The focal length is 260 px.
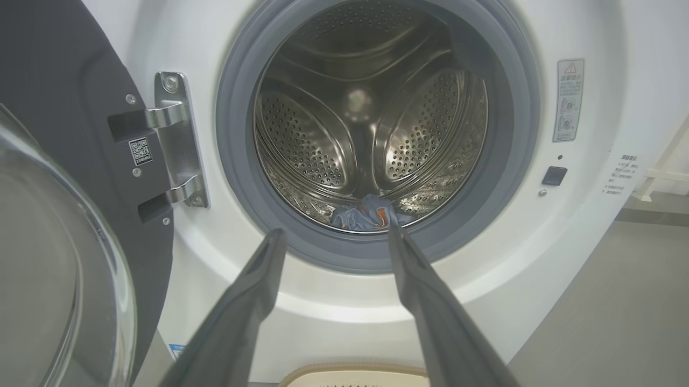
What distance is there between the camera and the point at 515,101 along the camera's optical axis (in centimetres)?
22.6

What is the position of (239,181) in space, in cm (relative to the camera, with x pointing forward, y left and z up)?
(29.2, 11.6, 2.7)

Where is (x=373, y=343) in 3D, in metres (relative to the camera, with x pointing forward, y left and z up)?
(0.394, -0.045, -0.209)

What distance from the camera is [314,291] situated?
14.33 inches

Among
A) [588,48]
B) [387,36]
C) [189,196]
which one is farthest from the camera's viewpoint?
[387,36]

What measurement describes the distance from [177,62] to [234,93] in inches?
2.06

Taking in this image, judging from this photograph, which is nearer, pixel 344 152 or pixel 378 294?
pixel 378 294

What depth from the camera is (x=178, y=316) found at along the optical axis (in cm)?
38.0

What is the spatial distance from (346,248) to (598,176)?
0.288 m

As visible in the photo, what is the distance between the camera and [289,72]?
56.3 cm

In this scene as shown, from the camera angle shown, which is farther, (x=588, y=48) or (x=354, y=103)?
(x=354, y=103)

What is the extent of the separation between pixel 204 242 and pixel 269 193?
10.0 centimetres

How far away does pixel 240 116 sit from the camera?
0.854 ft

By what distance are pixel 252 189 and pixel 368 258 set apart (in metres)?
0.168

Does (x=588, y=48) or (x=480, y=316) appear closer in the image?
(x=588, y=48)

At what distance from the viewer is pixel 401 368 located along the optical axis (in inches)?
16.92

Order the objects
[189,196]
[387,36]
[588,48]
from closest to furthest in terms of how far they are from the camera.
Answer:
[588,48]
[189,196]
[387,36]

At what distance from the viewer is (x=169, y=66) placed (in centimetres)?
22.8

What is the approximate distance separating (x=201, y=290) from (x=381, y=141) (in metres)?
0.492

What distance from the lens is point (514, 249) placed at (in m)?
0.311

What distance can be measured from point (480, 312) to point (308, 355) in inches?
10.50

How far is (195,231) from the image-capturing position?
1.041ft

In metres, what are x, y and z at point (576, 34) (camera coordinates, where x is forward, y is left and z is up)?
(0.195, -0.182, 0.135)
